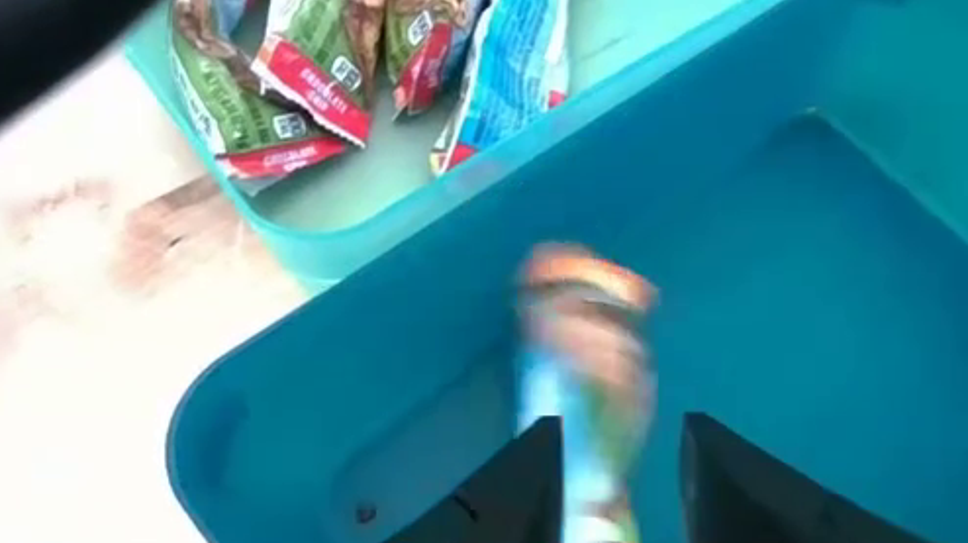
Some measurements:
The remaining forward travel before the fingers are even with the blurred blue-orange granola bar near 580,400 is 0.05 metres.
